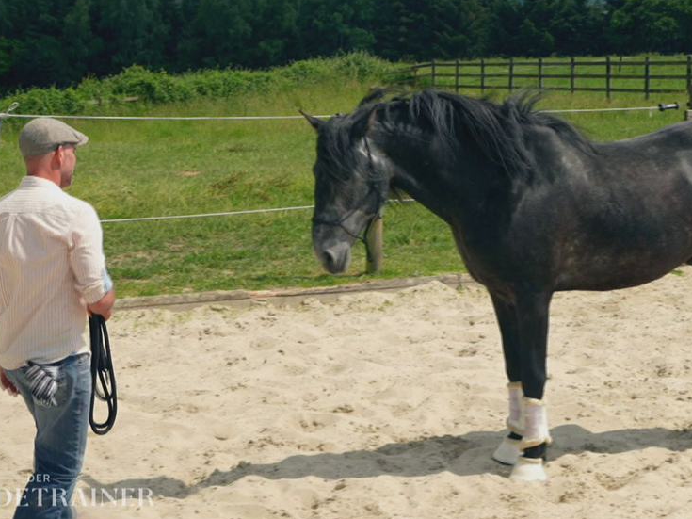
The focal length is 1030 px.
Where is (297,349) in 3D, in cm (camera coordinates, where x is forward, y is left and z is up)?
(621, 29, -54)

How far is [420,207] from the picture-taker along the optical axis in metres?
10.6

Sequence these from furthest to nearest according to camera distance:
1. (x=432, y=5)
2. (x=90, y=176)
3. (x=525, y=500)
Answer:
(x=432, y=5) → (x=90, y=176) → (x=525, y=500)

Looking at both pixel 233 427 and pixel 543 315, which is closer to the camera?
pixel 543 315

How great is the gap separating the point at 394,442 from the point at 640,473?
3.86 ft

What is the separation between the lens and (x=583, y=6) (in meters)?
56.1

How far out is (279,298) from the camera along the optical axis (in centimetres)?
727

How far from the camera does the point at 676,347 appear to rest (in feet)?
19.9

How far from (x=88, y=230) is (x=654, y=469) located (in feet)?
8.45

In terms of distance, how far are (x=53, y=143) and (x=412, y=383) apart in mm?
2778

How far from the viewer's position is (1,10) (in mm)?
59846

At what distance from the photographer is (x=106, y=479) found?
454 cm

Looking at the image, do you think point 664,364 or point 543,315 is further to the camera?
point 664,364

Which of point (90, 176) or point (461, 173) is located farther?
point (90, 176)

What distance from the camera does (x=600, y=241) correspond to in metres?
4.43

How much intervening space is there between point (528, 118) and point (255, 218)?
6.28 metres

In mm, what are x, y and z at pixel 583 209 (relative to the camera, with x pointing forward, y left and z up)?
(4380, -1024, 216)

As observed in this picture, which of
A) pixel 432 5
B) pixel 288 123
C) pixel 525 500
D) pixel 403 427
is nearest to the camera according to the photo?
pixel 525 500

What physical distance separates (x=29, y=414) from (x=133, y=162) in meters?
11.4

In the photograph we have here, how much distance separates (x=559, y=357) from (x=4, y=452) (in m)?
3.04

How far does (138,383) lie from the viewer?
18.9 ft

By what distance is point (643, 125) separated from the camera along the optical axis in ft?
59.5

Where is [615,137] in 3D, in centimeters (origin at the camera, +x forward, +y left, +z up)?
(1660, -441, 201)
